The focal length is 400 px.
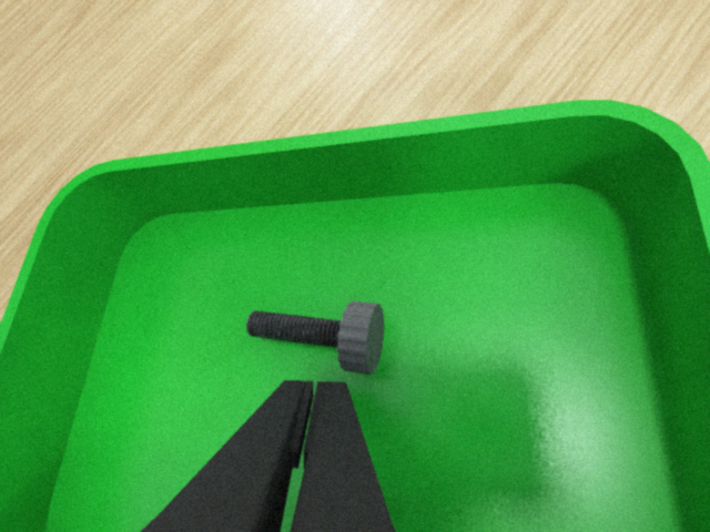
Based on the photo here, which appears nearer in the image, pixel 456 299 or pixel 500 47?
pixel 456 299

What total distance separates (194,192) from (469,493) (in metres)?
0.124

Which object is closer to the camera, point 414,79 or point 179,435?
point 179,435

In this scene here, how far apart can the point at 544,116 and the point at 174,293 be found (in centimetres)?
12.8

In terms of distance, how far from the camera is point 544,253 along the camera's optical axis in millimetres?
114

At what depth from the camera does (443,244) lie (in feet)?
0.404

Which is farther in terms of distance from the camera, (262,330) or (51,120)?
(51,120)

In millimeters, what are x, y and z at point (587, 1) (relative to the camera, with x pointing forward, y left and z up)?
(145, -84, 95)

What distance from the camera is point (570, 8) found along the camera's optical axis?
0.477ft

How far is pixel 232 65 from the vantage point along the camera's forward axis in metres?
0.184

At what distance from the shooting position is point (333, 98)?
16.0 cm

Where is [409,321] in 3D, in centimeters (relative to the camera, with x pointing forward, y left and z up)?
(11.7, -1.6, -1.6)

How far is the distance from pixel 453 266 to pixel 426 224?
1.7 centimetres

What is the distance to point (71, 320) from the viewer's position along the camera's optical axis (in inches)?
5.36

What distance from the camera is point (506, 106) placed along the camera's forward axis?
13.8 centimetres

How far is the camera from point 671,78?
12.6cm

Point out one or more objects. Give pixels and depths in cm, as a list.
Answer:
- bolt (352,337): 10.1 cm
- tray (475,284): 11.6 cm

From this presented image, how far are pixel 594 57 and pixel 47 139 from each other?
0.801ft
